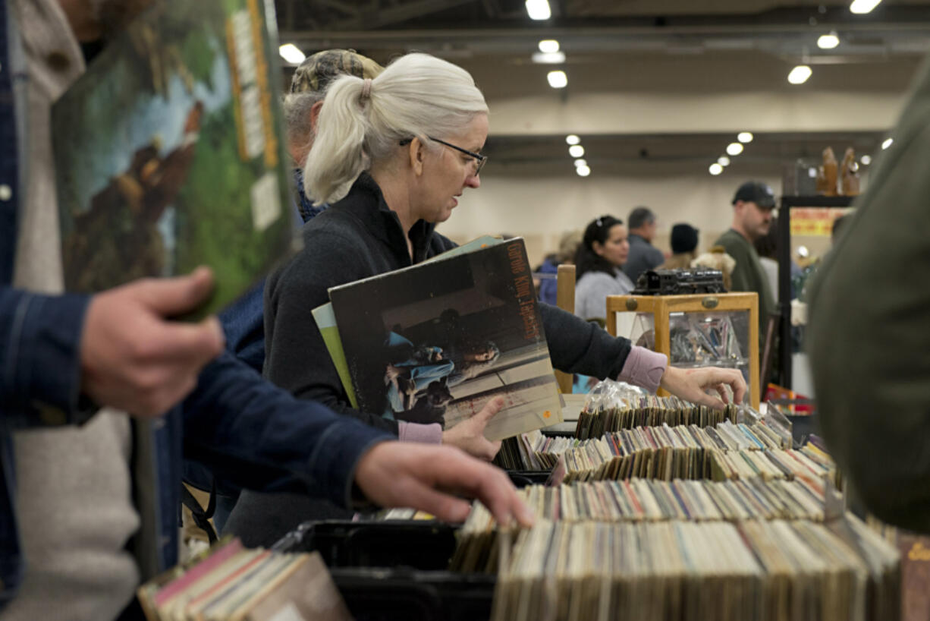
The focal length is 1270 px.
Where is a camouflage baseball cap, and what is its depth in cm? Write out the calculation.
Location: (331, 69)
Edge pixels: (291, 78), (381, 65)
Size in pixels = sqrt((381 - 291)^2 + (78 - 65)^2) = 91 px
Real size ≈ 16.7 cm
Distance from the camera = focal length * real size / size in pixels = 1270 * 16.7 / 91 = 233.1 cm
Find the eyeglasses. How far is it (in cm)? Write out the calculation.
Location: (468, 152)
Edge pixels: (403, 140), (486, 162)
Size in pixels = sqrt((486 - 403)^2 + (162 - 140)^2) = 86 px
Real size ≈ 14.0 cm
Distance from the camera = focal length * real size / size in pixels = 1270 * 14.0 / 86 = 206.7 cm
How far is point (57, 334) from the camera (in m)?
1.160
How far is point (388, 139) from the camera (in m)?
1.994
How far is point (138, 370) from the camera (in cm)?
115.3
